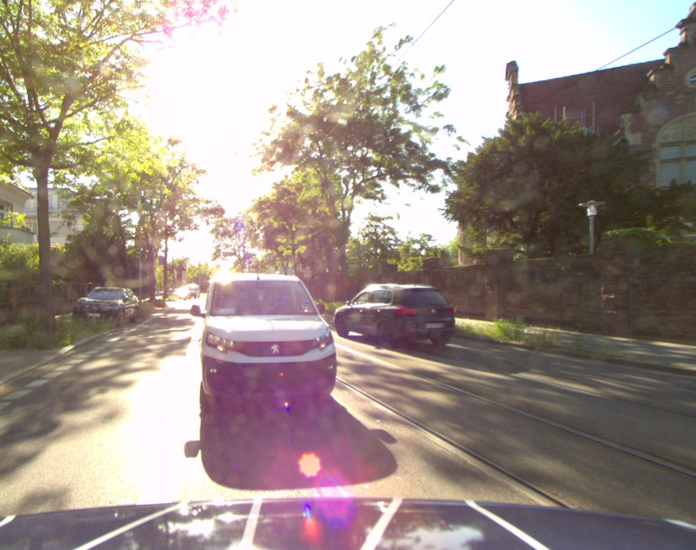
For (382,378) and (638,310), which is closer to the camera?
(382,378)

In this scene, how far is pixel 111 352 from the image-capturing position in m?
9.75

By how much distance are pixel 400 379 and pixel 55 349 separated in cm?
866

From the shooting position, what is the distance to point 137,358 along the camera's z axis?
898 cm

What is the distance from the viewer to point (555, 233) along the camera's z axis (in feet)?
70.1

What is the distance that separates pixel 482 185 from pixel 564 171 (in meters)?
3.21

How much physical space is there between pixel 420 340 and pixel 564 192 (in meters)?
14.2

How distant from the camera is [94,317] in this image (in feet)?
46.1

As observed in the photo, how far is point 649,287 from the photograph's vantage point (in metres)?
12.2

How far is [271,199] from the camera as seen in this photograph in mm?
31813

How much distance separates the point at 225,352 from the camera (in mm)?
4668

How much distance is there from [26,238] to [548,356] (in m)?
27.8

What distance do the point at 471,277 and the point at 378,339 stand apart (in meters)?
8.66

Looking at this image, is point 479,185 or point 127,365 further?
point 479,185

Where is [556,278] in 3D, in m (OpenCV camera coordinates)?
(6.23, 0.17, 14.77)

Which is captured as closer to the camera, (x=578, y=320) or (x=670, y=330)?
(x=670, y=330)

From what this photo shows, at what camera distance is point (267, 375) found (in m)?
4.87

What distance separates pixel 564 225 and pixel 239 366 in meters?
19.1

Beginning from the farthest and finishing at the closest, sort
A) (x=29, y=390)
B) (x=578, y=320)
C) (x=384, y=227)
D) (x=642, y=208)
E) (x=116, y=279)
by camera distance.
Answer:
1. (x=384, y=227)
2. (x=116, y=279)
3. (x=642, y=208)
4. (x=578, y=320)
5. (x=29, y=390)

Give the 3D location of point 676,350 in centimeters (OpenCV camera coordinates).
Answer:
(719, 177, 1125)

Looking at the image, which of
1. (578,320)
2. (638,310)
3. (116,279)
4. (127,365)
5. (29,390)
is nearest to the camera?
(29,390)

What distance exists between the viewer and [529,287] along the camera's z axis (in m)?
15.8

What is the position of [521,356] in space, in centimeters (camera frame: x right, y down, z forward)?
(396, 199, 1106)
